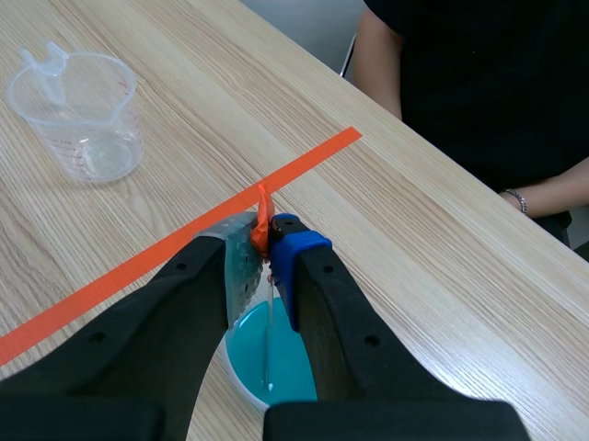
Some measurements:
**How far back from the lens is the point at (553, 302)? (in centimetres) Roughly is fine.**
35 centimetres

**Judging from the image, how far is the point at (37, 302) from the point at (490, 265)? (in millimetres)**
404 millimetres

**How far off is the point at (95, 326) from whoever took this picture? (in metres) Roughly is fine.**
0.07 metres

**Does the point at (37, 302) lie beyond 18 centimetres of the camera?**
yes

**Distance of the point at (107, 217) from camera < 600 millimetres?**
yes

